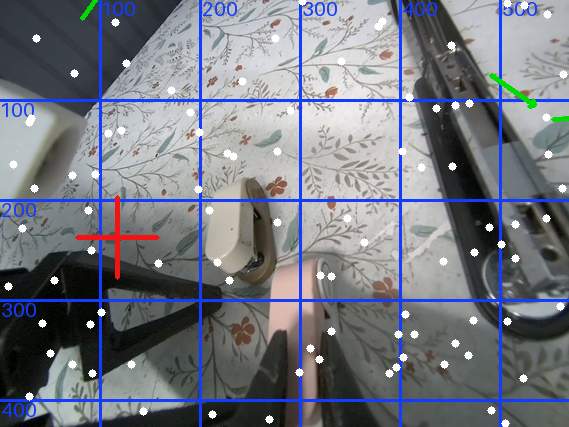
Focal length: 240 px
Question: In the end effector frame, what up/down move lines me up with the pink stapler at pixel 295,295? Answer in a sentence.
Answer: Viewed through the wrist-mounted camera, the pink stapler at pixel 295,295 is displaced vertically from the gripper's boresight by 0.005m up.

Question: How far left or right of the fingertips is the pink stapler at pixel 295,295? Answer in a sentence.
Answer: Laterally, the pink stapler at pixel 295,295 lies away from the gripper tips by 0.003m left.

